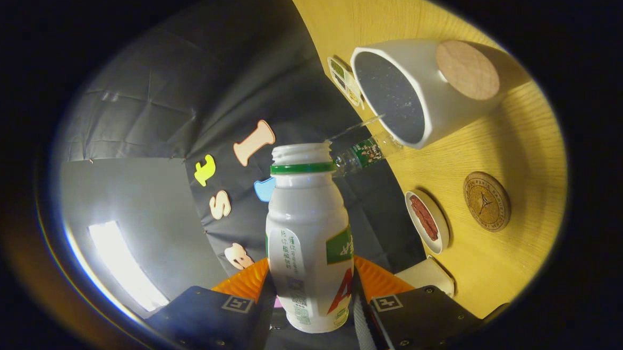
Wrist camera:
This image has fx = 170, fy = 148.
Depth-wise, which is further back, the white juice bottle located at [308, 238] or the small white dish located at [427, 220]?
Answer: small white dish
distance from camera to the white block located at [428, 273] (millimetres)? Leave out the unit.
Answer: 325
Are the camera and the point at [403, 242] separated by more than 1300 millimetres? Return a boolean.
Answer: False
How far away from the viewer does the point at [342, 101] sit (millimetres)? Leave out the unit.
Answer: 742
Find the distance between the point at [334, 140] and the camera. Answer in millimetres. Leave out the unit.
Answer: 770
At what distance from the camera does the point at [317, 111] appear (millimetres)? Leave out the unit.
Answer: 781
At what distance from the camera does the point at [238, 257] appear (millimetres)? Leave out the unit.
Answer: 943
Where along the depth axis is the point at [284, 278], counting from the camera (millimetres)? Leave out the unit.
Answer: 87
